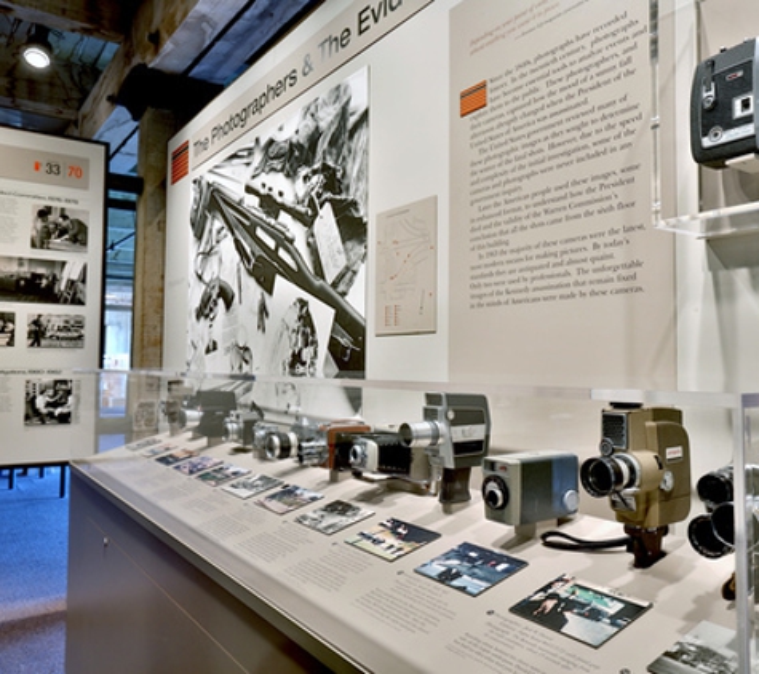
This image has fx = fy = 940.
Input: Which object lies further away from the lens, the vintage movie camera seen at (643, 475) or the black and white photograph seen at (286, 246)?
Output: black and white photograph
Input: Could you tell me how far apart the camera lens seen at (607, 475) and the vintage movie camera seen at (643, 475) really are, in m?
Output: 0.06
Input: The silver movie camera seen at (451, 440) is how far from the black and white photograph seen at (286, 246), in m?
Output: 1.62
